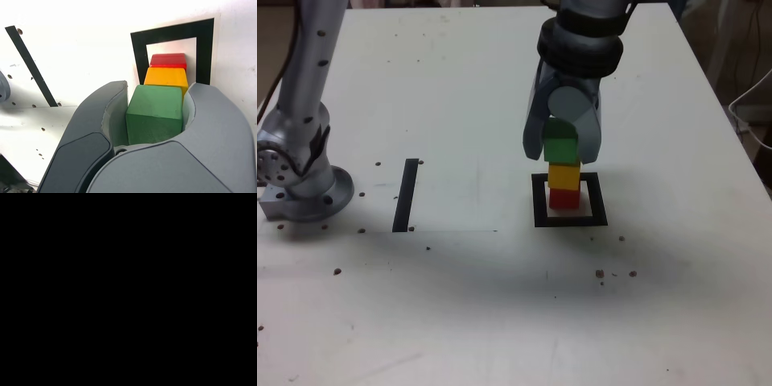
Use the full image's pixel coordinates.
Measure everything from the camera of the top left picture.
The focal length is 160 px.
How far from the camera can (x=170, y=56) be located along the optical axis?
194mm

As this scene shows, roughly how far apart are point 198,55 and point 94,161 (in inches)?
7.34

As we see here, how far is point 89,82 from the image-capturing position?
25.7cm

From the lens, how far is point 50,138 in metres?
0.373

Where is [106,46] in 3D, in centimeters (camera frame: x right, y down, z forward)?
(-2.9, -7.0, 21.7)

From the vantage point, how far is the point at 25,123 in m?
0.362

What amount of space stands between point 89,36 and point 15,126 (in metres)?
0.315

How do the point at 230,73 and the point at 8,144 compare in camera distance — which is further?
the point at 8,144

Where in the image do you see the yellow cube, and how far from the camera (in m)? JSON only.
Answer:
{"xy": [166, 77], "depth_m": 0.154}

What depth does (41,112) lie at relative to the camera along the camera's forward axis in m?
0.327

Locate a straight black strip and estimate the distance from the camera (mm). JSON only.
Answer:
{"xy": [30, 64], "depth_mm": 264}

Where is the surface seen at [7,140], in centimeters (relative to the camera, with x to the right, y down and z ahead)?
(-33.0, 12.1, 42.7)

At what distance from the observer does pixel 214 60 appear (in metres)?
0.196

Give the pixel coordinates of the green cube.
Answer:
[154,112]

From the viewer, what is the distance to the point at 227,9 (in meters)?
0.165

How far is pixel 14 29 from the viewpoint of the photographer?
0.769ft

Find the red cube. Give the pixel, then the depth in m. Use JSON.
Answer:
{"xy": [168, 60], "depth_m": 0.181}

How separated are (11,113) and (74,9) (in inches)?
11.49

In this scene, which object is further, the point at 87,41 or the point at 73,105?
the point at 73,105

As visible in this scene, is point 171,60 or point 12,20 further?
point 12,20
